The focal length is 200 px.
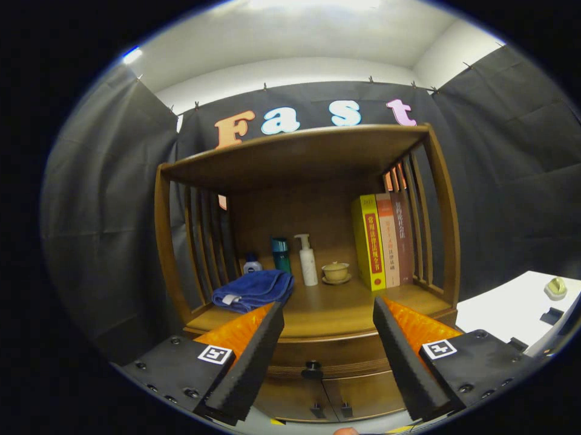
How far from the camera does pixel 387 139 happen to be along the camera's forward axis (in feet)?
1.168

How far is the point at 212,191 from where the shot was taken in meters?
0.642

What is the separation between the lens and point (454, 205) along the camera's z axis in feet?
0.905

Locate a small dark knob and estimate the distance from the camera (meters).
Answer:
(312,366), 0.282 meters

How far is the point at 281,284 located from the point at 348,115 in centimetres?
122.2

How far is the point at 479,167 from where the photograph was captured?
0.874 meters

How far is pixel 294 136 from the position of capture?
348mm

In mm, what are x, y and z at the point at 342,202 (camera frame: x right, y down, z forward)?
(183, -61, 682)

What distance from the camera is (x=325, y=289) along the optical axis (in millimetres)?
561

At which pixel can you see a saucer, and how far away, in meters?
(336,283), 0.579 meters

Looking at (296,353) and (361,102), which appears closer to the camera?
(296,353)

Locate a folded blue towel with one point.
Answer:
(252,290)

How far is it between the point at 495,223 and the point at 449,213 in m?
1.206

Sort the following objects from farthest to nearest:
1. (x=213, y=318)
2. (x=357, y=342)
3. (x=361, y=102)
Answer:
(x=361, y=102), (x=213, y=318), (x=357, y=342)

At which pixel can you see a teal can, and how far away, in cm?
(281, 254), 65.2 cm

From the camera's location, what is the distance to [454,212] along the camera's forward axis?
0.898 ft

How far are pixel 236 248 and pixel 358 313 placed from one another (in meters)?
0.520

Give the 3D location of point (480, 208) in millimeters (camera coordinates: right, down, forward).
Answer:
(1224, -88, 853)

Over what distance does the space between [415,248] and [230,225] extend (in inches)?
24.61

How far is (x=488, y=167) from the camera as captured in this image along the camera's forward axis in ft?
2.700

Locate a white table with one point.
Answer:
(517, 311)

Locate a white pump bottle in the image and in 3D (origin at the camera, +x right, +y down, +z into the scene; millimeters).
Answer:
(307, 261), at (54, 169, 640)

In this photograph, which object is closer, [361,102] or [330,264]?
[330,264]
